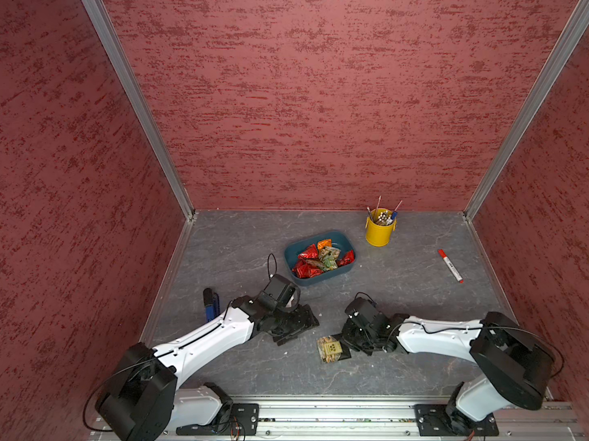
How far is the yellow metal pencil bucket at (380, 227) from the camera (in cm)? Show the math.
Endpoints: (364, 227), (396, 227)
Physical span ≈ 11.6 cm
Span in the image = 396 − 364 = 32 px
Focal length ≈ 290 px
Depth = focal length × physical span / span in the image = 290 × 11.6 / 32 = 105.1 cm
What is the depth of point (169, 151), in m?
1.048
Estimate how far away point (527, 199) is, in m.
0.941
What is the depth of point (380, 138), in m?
1.008
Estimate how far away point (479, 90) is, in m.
0.885
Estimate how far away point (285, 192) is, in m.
1.200
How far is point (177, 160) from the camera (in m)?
1.080
